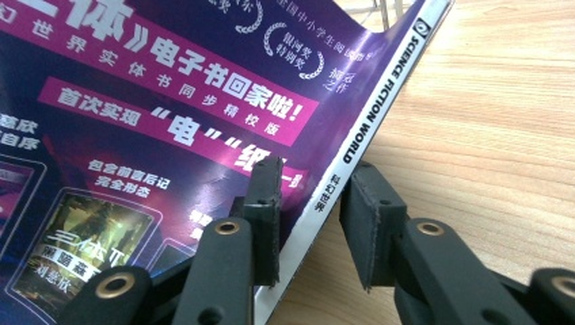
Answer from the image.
Question: Which one is farther, camera-wise: the spot at (445,122) or the spot at (418,215)? Reply in plain English.
Answer: The spot at (445,122) lies farther out.

Question: Please tell me the depth of the spot at (525,195) as seen from the camera. Report lengths in centimetres. Reply in plain English.
Answer: Looks like 13.6 cm.

Question: Is the spot at (355,197) less than 5.4 cm away from where the picture was taken? Reply YES or NO.
Answer: NO

Question: Based on this photo, what's the distance between the spot at (525,195) and the spot at (526,126)? Report lengths in centimetres. Reply in plain English.
Answer: It comes to 4.6 cm.

Question: From the camera, how far is the spot at (543,184)? Report lengths in centimetres. Reply in plain English.
Answer: It's 13.6 cm away.

Question: Not the pixel distance, the real one: how far is the spot at (418,215) from the spot at (468,190)? Report lengths in centimetres. Reply in plain English.
Answer: 2.8 cm

Question: Work out how far the spot at (543,184) is from the spot at (445,122). Report lengths in centimetres. Reply in plain English.
Answer: Around 6.1 cm.

Question: What's the depth of the spot at (526,126) in this frame? Report lengths in centimetres. Reply in plain English.
Answer: Maybe 15.9 cm.

